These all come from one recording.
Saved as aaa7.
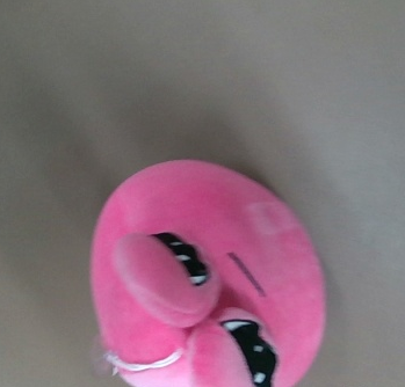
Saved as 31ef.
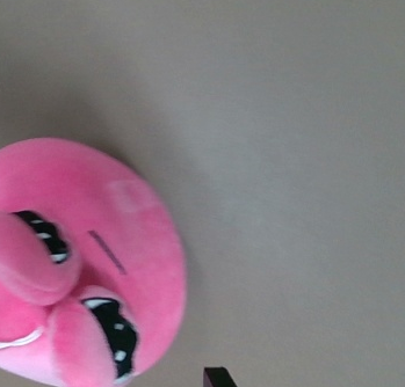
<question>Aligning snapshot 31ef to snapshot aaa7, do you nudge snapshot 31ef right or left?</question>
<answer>Right.</answer>
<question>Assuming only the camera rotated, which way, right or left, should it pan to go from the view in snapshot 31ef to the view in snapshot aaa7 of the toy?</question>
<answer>Left.</answer>
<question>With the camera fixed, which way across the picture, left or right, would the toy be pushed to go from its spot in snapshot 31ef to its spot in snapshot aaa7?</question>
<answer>Right.</answer>
